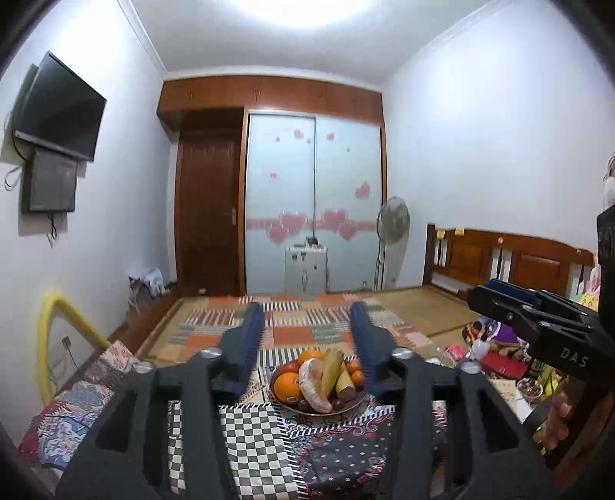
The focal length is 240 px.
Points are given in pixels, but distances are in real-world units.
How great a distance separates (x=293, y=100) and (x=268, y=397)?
2.57m

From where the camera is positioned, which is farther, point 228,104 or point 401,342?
point 228,104

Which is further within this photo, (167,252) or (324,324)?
(167,252)

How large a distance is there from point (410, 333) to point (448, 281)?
2.645ft

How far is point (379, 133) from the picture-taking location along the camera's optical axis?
7.927 ft

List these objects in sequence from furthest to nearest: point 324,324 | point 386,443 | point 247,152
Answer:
point 247,152, point 324,324, point 386,443

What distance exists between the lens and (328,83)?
86.77 inches

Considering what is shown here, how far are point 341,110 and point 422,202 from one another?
1.34m

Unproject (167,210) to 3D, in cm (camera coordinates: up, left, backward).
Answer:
(47.8, 178.0, -259.4)

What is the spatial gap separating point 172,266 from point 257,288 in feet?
4.27

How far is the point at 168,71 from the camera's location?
1.72m

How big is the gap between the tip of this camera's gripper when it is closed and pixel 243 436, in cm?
31.8

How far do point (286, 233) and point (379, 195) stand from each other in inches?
43.31

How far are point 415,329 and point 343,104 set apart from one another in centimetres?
236.8

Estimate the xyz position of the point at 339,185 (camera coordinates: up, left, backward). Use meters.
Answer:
(0.653, -0.326, -2.394)

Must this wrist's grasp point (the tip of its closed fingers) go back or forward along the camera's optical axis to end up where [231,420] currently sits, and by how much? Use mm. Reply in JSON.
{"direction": "forward", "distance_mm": 179}

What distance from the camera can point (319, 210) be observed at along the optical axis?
238.5 cm

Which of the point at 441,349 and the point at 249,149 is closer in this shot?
the point at 441,349

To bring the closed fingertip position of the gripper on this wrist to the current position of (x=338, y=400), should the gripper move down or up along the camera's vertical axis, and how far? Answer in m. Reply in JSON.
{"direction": "down", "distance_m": 0.228}

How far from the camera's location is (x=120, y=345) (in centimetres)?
58.5

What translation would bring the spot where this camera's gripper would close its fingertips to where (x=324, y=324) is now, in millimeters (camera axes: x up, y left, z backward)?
(-346, -85, -1023)

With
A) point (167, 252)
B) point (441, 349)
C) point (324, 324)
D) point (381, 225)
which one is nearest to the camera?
point (441, 349)

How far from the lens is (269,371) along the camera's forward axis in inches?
18.83

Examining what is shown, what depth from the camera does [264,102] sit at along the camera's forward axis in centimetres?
210.2

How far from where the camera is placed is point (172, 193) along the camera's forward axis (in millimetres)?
2587

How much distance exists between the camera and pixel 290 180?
230.2 centimetres

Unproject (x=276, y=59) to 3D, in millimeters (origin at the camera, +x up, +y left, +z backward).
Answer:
(1953, 323, -1850)
